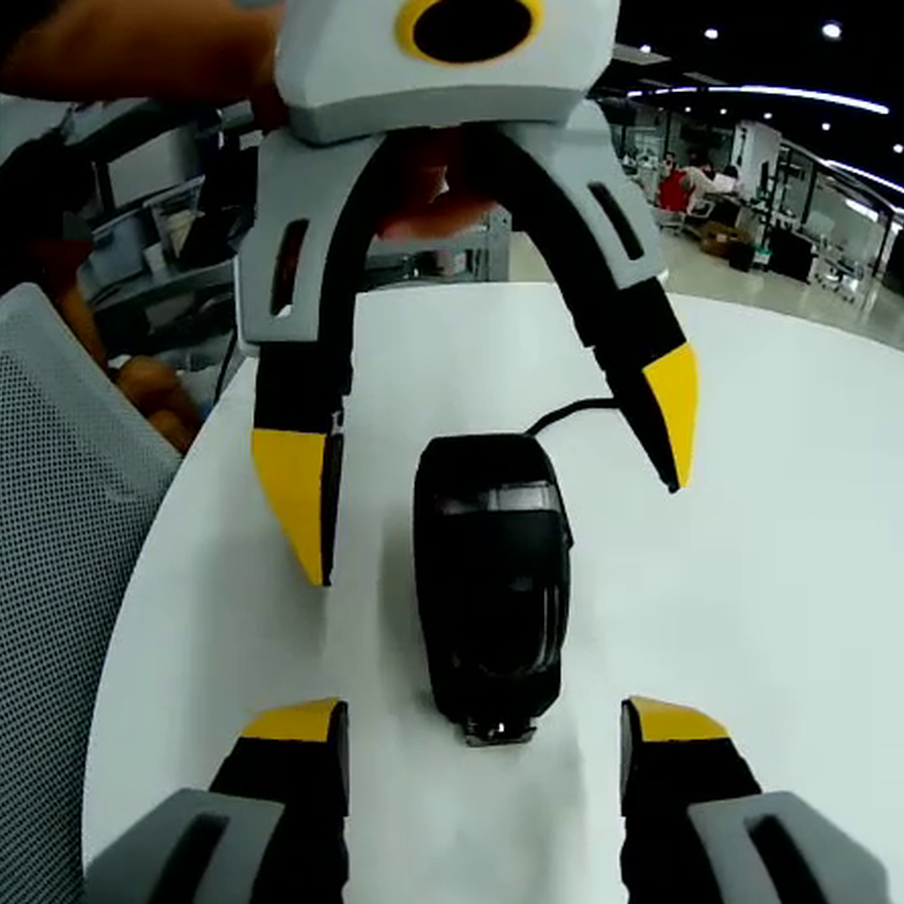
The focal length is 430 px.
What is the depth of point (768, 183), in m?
2.968
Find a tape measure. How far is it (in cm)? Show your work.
Position in the image: (492, 577)
Edges: (416, 592), (569, 587)
Span in pixels = √((569 - 416)² + (592 - 587)²) = 153 px
Physical span ≈ 4.3 cm
Depth = focal length × physical span / span in pixels = 430 × 4.3 / 153 = 12.1 cm
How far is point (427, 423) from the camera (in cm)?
27.0
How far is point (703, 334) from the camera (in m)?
0.386
